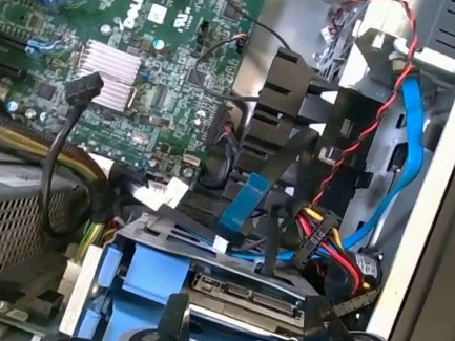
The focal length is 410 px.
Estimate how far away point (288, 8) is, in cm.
33.9
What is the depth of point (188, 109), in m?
0.331
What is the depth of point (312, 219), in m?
0.167
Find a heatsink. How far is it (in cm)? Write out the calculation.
Pixel: (117, 67)
Edges: (77, 65), (133, 86)
Size in the image = √((133 - 77)² + (86 - 65)²) = 60 px
Actual size ≈ 4.7 cm
Depth = focal length · actual size / size in the image = 410 · 4.7 / 60 = 32.1 cm
